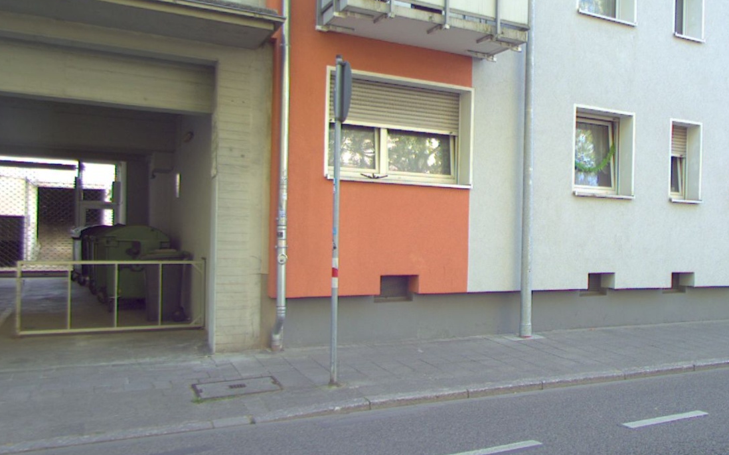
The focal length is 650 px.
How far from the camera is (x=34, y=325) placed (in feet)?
30.5

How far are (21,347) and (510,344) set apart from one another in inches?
227

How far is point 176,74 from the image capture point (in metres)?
8.37

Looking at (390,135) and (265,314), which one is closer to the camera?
(265,314)

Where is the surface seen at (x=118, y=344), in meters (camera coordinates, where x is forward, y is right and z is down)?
(8.03, -2.84, 1.32)

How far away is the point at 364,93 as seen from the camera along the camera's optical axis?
884 centimetres

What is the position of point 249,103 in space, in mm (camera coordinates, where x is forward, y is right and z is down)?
(8173, -1368, -1437)

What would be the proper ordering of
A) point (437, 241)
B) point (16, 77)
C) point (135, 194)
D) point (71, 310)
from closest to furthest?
1. point (16, 77)
2. point (437, 241)
3. point (71, 310)
4. point (135, 194)

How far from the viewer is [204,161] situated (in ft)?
31.7

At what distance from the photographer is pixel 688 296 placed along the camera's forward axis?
11156 mm

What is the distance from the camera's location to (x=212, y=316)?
26.2ft

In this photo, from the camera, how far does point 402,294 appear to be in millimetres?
9104

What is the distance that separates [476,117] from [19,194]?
2512 cm

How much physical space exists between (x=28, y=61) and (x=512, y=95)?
6080mm

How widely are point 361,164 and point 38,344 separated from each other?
4342 millimetres

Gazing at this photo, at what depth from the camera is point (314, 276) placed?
8.29 meters

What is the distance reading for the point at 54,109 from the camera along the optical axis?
39.7 feet

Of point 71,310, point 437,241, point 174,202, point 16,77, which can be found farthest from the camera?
point 174,202

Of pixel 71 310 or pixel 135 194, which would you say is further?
pixel 135 194

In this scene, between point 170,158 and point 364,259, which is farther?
point 170,158

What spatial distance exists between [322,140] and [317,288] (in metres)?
1.80

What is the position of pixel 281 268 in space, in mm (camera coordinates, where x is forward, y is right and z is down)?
(8067, -983, 478)

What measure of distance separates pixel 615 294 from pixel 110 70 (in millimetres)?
8020
